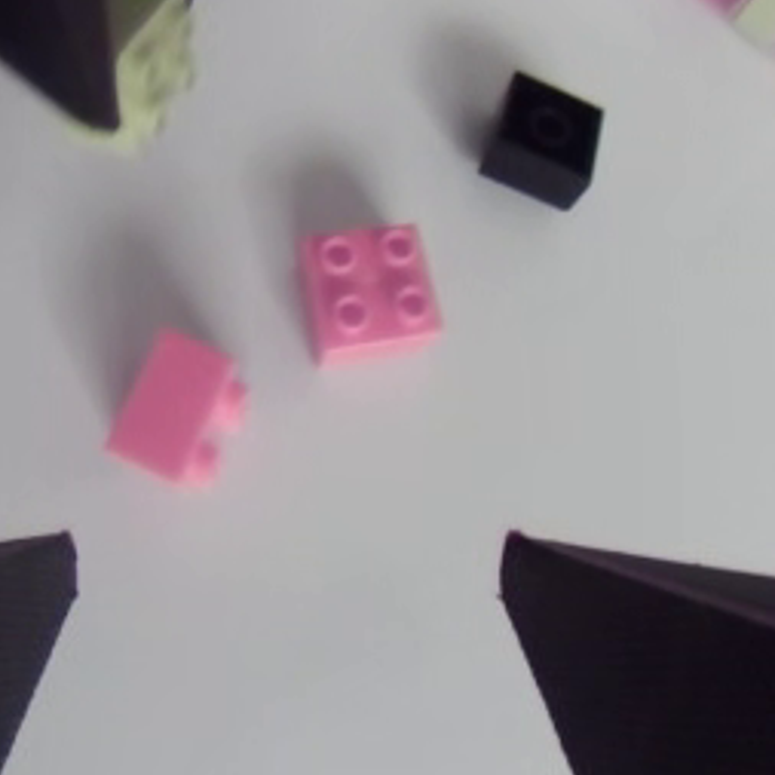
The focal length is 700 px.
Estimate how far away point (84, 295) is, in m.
0.19
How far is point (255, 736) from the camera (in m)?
0.16
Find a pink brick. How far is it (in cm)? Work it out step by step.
Pixel: (362, 268)
Opposite edges: (308, 302), (431, 281)
Apparent size = sqrt((431 - 308)^2 + (302 - 281)^2) = 125 px
Actual size: about 3.3 cm
Depth = focal length * actual size / apparent size = 700 * 3.3 / 125 = 18.5 cm
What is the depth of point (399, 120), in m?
0.21
